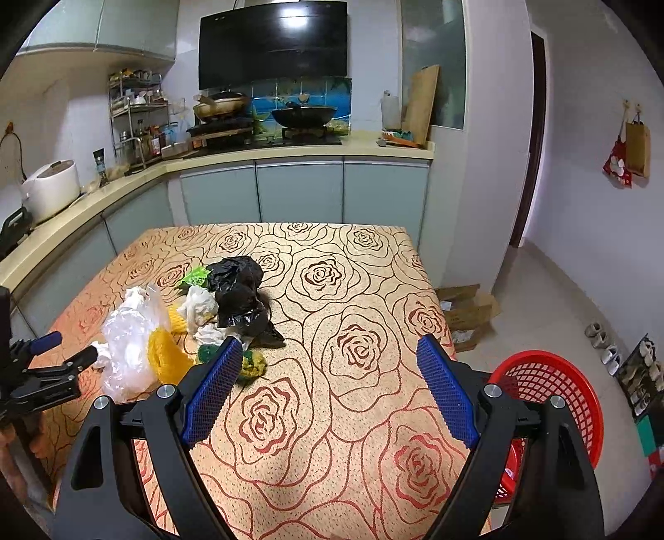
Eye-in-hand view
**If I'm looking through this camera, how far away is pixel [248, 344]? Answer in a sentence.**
Pixel [248, 344] lies at roughly 26 cm from the camera.

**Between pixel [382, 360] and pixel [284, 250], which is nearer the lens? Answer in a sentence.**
Comparing pixel [284, 250] with pixel [382, 360], the nearer to the camera is pixel [382, 360].

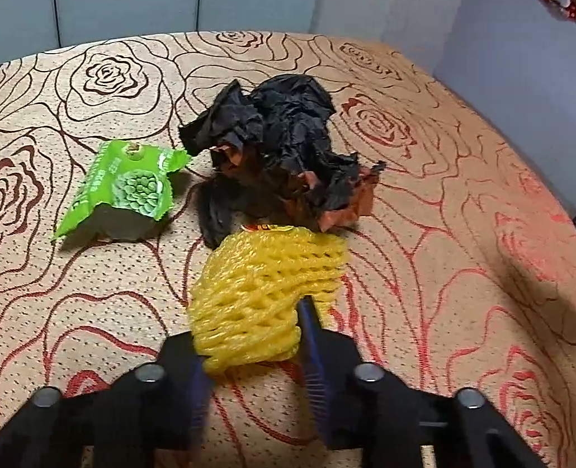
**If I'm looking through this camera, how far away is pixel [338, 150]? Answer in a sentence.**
Pixel [338, 150] lies at roughly 21 cm from the camera.

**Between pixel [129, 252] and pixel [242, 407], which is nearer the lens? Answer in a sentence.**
Comparing pixel [242, 407] with pixel [129, 252], the nearer to the camera is pixel [242, 407].

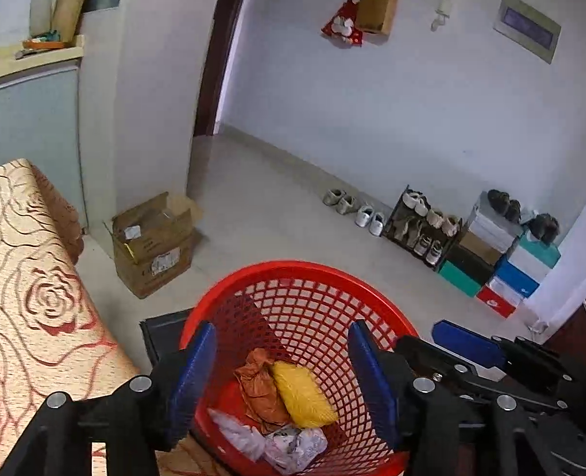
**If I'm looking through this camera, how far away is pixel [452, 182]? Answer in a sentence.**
Pixel [452, 182] lies at roughly 156 cm from the camera.

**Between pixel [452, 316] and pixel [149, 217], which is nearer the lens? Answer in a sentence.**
Comparing pixel [149, 217] with pixel [452, 316], the nearer to the camera is pixel [149, 217].

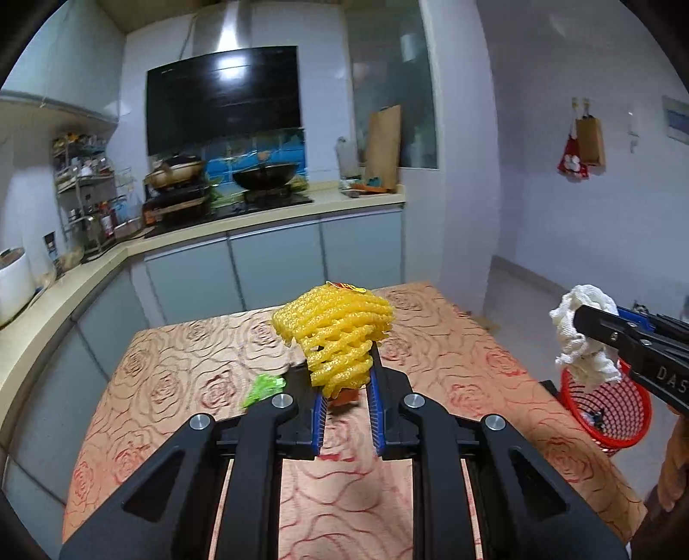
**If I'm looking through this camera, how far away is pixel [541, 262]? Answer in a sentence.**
Pixel [541, 262] lies at roughly 176 cm from the camera.

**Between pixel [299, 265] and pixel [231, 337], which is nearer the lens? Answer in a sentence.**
Comparing pixel [231, 337] with pixel [299, 265], the nearer to the camera is pixel [231, 337].

